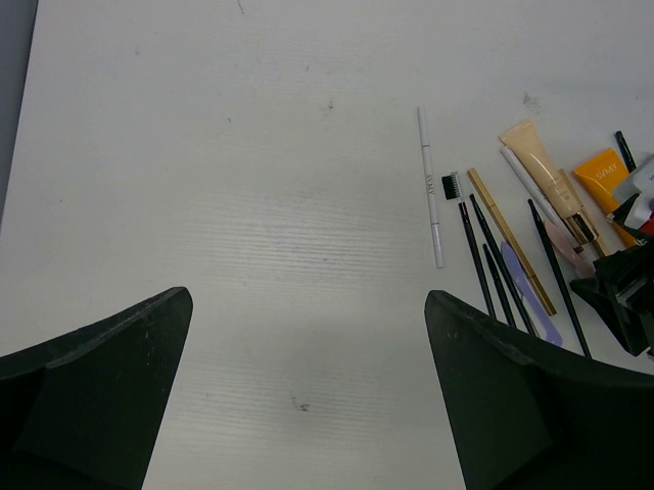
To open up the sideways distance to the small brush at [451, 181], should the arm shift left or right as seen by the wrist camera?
Left.
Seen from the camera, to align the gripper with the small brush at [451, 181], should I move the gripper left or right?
Right.
